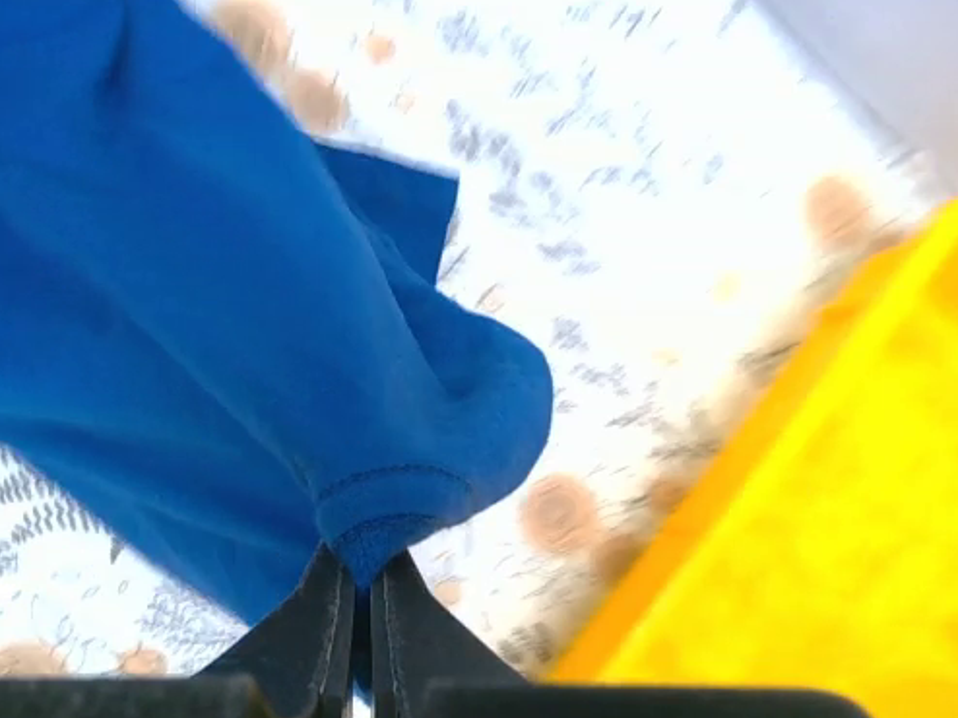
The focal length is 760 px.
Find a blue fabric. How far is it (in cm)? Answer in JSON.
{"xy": [47, 228], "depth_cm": 26.6}
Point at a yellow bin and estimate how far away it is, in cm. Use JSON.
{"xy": [823, 561], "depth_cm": 38.2}
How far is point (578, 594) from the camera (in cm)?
37.4
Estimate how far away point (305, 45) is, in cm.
34.4
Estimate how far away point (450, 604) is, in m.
0.369
